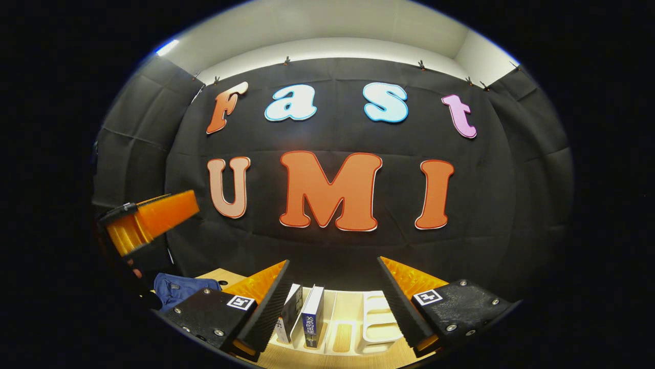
- How far is the point at x=358, y=159 from where the picture was taken (millimetres)? Roughly is fine. Use a full sentence.
- The point at x=358, y=159 has a depth from the camera of 547 millimeters.
- How much distance lies between the point at x=358, y=159 and the point at x=376, y=87, point to point (millimetres)? Roughly is fine. Use a full sentence.
- The vector from the point at x=358, y=159 to the point at x=376, y=87 has a length of 398 millimeters.
- Estimate the camera's range to the point at x=376, y=87. (in millimetres) Roughly is fine. Use a full sentence.
- Relative to the camera, the point at x=376, y=87 sits at a depth of 570 millimeters.
- How far off is the point at x=290, y=211 from whoever took this picture (millimetres)? Roughly is fine. Use a full sentence.
- Measured from the camera, the point at x=290, y=211 is 591 millimeters away.
- Is the point at x=361, y=295 further back in the scene than the point at x=383, y=132? True or false?
- false
